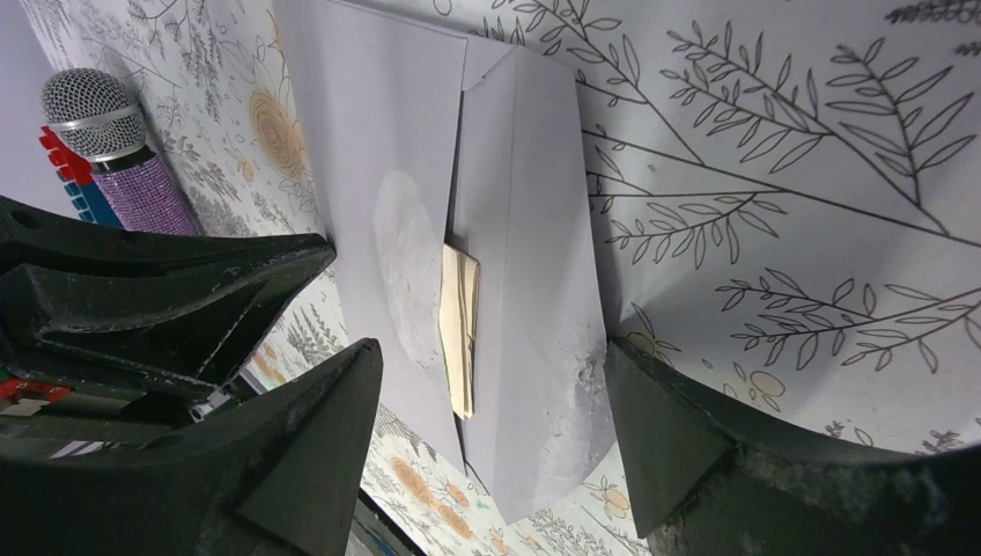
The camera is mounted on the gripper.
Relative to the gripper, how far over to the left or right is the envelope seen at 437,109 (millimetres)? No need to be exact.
17 to the left
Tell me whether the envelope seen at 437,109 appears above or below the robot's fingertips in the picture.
above
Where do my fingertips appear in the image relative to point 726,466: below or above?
above
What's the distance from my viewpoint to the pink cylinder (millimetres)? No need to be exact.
338
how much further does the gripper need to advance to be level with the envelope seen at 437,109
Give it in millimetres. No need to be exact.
55
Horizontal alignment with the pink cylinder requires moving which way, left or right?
left
